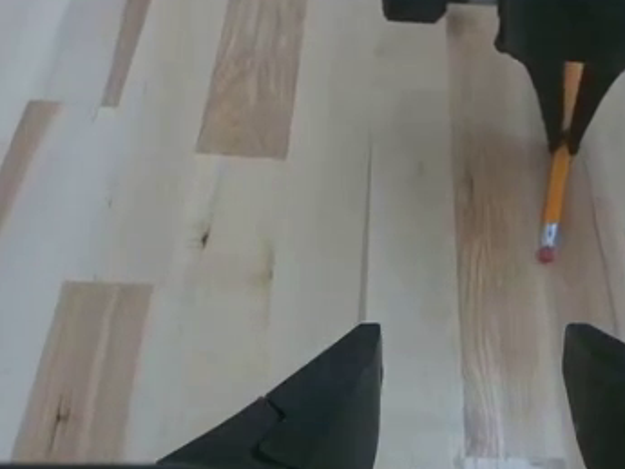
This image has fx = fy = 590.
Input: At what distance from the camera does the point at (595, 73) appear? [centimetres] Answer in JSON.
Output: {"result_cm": 25.9}
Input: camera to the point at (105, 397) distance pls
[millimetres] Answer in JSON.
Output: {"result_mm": 255}
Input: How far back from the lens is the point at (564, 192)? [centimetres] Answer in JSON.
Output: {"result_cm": 30.1}
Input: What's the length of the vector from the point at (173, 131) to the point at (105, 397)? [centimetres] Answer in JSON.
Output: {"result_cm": 13.8}
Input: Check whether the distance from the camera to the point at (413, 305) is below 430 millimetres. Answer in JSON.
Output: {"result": true}
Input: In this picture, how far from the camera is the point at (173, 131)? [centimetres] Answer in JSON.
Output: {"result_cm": 32.3}
